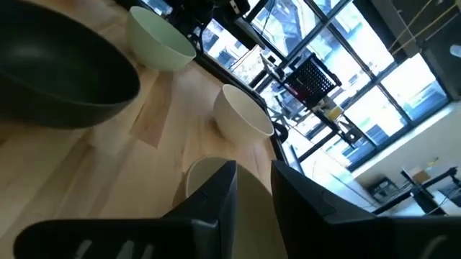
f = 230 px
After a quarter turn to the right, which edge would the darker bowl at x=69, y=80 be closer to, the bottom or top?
Top
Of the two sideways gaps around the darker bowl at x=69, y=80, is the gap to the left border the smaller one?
Yes
